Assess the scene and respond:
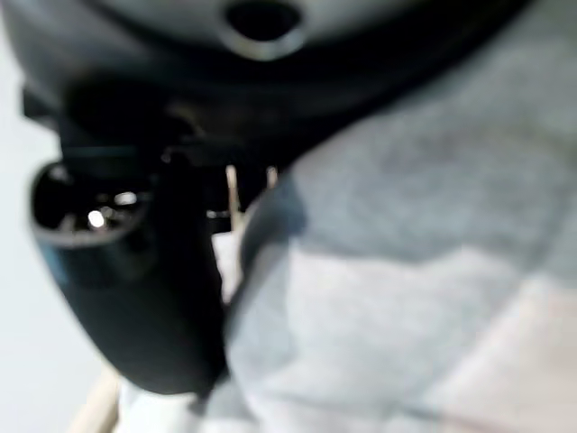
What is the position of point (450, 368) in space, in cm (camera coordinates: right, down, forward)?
(3.2, 2.8, 5.3)

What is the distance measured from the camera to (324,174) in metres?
0.06

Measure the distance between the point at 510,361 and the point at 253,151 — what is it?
6.7 centimetres

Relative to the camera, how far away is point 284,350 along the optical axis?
6.4 cm

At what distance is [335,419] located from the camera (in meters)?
0.06

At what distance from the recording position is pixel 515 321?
0.159ft

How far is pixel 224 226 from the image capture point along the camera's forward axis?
117 mm

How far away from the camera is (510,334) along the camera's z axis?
0.05 m

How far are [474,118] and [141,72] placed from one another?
0.06 metres

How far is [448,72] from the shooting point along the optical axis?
49mm

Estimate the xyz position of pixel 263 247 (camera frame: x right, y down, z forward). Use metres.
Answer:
(-0.006, 0.006, 0.069)

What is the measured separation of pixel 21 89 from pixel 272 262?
0.06 meters

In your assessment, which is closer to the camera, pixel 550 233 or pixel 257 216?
pixel 550 233

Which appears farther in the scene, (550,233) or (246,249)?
(246,249)

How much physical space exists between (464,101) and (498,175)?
1.4cm

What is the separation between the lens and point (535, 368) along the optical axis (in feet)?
0.15

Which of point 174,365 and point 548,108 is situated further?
point 174,365
